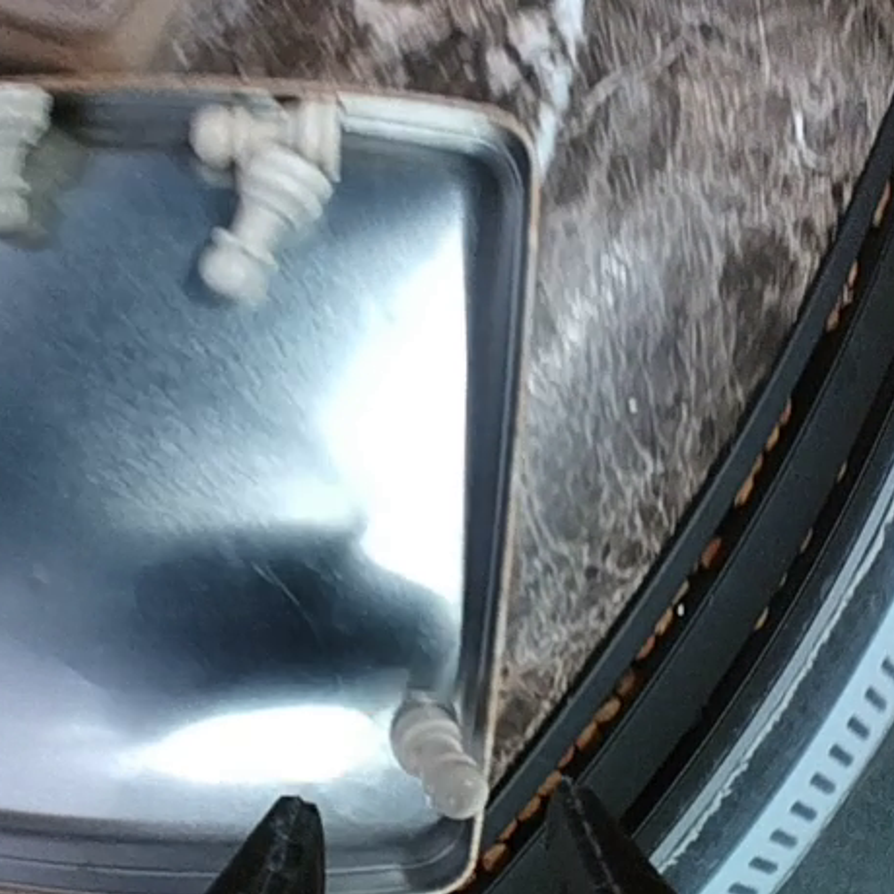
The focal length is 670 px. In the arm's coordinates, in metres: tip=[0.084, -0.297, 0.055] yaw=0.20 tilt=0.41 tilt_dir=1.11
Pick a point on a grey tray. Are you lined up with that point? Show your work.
Grey tray: pixel (154, 533)
Going straight down, the gripper lands at: (378, 704)
Error right in the image: about -0.043 m
Error up in the image: about 0.039 m
Image right, in the arm's axes = (cos(yaw), sin(yaw)) = (cos(0.20), sin(0.20)) = (0.980, 0.199)
Image up, in the arm's axes = (-sin(yaw), cos(yaw)) = (-0.199, 0.980)
Move = error right * image right + error up * image up = -0.043 * (0.980, 0.199) + 0.039 * (-0.199, 0.980) = (-0.050, 0.030) m
Target = tip + move = (0.084, -0.297) + (-0.050, 0.030) = (0.034, -0.267) m
Distance to move = sqrt((-0.050)^2 + 0.030^2) = 0.058 m
Lined up (within 0.02 m)? 0.058 >= 0.02, so no
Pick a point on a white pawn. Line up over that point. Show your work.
White pawn: pixel (6, 115)
Going straight down, the gripper lands at: (378, 704)
Error right in the image: about -0.070 m
Error up in the image: about 0.118 m
Image right, in the arm's axes = (cos(yaw), sin(yaw)) = (cos(0.20), sin(0.20)) = (0.980, 0.199)
Image up, in the arm's axes = (-sin(yaw), cos(yaw)) = (-0.199, 0.980)
Move = error right * image right + error up * image up = -0.070 * (0.980, 0.199) + 0.118 * (-0.199, 0.980) = (-0.092, 0.102) m
Target = tip + move = (0.084, -0.297) + (-0.092, 0.102) = (-0.008, -0.195) m
Distance to move = sqrt((-0.092)^2 + 0.102^2) = 0.137 m
Lined up already (within 0.02 m)? 0.137 >= 0.02, so no
